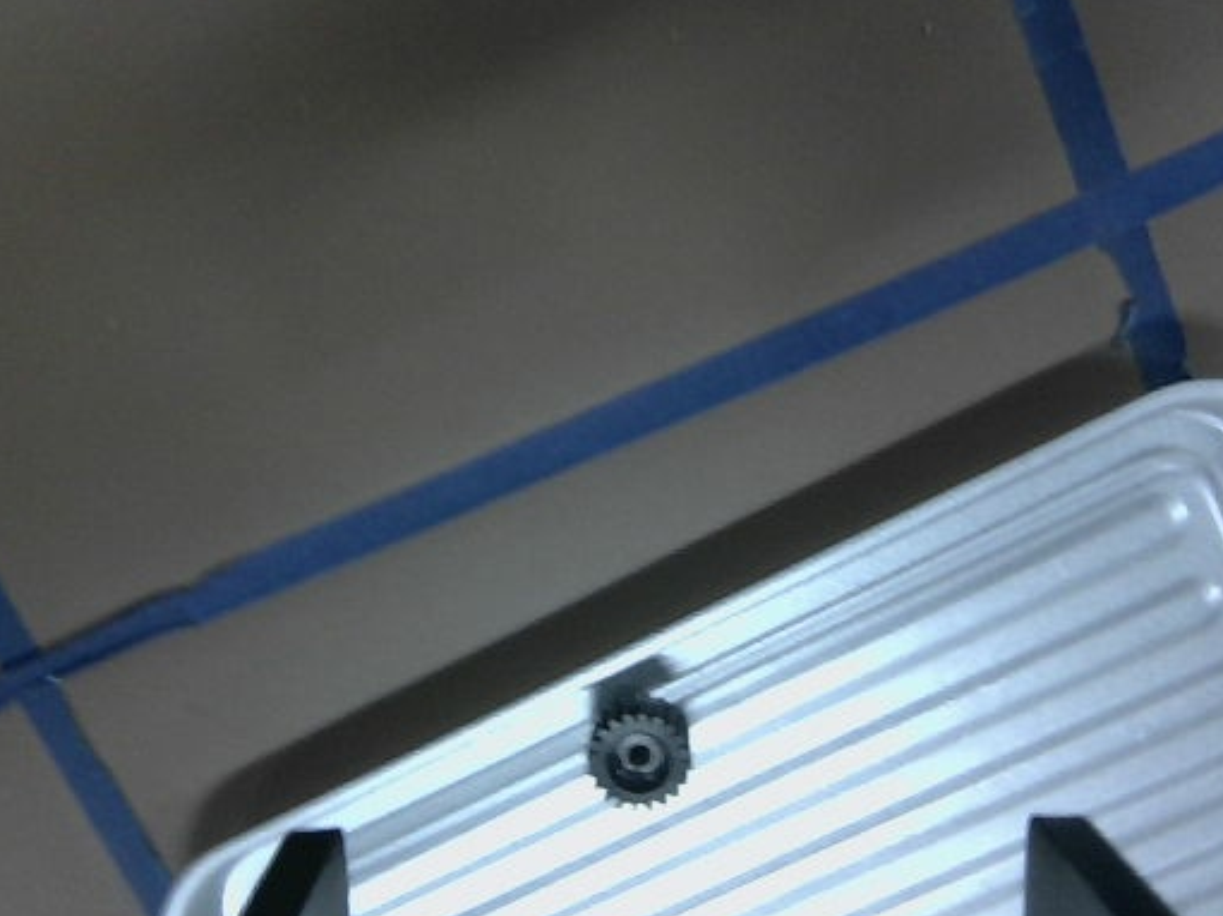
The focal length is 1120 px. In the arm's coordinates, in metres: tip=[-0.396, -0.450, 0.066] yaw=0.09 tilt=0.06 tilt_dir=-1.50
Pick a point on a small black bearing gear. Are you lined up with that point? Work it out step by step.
Small black bearing gear: at (636, 754)
Going straight down, the gripper lands at: (655, 669)
Error right in the image ≈ -0.004 m
Error up in the image ≈ -0.015 m
Image right, in the arm's axes = (cos(yaw), sin(yaw)) = (cos(0.09), sin(0.09)) = (0.996, 0.090)
Image up, in the arm's axes = (-sin(yaw), cos(yaw)) = (-0.090, 0.996)
Move = error right · image right + error up · image up = -0.004 · (0.996, 0.090) + (-0.015) · (-0.090, 0.996) = (-0.003, -0.015) m
Goal = tip + move = (-0.396, -0.450) + (-0.003, -0.015) = (-0.399, -0.465) m
Distance to move = √((-0.003)² + (-0.015)²) = 0.015 m
Lined up (within 0.02 m)? 0.015 < 0.02, so yes
